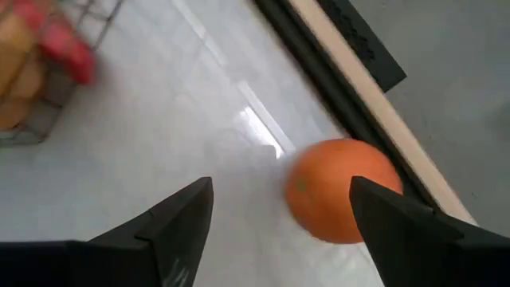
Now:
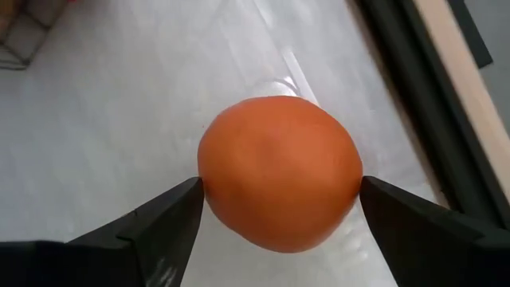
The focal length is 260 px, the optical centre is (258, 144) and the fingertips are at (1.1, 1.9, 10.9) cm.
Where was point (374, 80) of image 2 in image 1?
[318, 110]
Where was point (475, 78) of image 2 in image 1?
[382, 100]
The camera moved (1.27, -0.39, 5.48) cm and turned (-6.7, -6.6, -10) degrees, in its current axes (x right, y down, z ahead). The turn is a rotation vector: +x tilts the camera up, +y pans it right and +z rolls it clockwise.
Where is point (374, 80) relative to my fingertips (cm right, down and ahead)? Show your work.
Match in image 1: (318, 110)
Lens distortion: small
Corrected for the turn = (318, 110) rotated by (6.7, 6.6, 10) degrees = (360, 91)
Shift in x = 360 - 374 = -14 px
Pixels from centre = 360 - 258 = 102 px
Depth = (focal length · move right - pixels from centre · move ahead) / shift = (260 · 1.27 - 102 · 5.48) / (-14) = (330.2 - 558.96) / (-14) = -228.76 / (-14) = 16.3 cm
Right of the camera = (x - centre x) · depth / focal length = (374 - 258) · 16.3 / 260 = 7.3 cm
Down from the camera = (y - centre y) · depth / focal length = (80 - 144) · 16.3 / 260 = -4.0 cm
From the fingertips = (right, down, depth) - fingertips = (7.3, -4.0, 16.3) - (1.1, 1.9, 10.9) = (6.2, -5.9, 5.4) cm
If I closed now, would that point be between the fingertips? no
